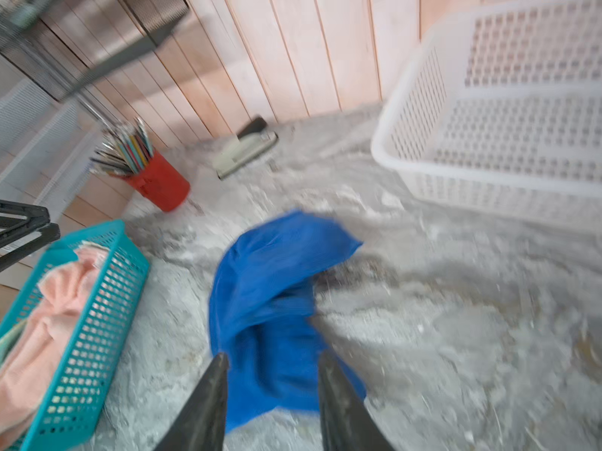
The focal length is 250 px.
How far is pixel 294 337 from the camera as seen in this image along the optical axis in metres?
0.304

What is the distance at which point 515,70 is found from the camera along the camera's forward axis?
37.3 centimetres

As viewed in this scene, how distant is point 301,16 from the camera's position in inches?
16.22

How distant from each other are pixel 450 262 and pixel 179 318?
1.316ft

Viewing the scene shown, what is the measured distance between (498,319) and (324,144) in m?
0.347

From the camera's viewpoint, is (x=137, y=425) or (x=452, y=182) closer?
(x=452, y=182)

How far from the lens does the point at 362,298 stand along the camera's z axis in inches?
12.77

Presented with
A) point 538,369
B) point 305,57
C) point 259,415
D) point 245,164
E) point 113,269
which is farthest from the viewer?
point 245,164

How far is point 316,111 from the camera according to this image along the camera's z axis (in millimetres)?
544

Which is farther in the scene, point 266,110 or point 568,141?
point 266,110

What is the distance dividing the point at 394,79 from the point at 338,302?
14.99 inches

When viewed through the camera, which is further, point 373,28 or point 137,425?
point 373,28

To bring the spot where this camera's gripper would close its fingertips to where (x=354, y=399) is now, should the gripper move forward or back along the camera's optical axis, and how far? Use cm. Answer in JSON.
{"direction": "back", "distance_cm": 2.2}

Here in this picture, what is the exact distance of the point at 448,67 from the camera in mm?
388

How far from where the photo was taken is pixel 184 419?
6.2cm

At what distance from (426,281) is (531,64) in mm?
304

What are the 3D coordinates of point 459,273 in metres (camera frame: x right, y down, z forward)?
(0.173, 0.049, 0.303)

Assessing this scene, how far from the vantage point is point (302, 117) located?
0.559 m

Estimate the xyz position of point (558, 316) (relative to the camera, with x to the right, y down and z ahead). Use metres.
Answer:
(0.233, 0.078, 0.260)

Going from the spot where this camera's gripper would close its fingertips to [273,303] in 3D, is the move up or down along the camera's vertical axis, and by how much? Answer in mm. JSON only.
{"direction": "down", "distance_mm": 38}

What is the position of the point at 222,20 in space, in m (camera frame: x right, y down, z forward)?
(-0.143, -0.345, 0.435)

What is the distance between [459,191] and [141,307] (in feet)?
1.729

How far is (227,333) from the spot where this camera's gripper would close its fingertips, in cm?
23.5

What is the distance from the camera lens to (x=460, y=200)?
31.3cm

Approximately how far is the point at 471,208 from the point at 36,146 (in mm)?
783

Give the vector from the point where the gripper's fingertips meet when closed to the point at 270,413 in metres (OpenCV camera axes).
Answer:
(-0.025, 0.156, 0.200)

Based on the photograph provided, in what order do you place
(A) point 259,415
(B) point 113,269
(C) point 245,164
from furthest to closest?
1. (C) point 245,164
2. (B) point 113,269
3. (A) point 259,415
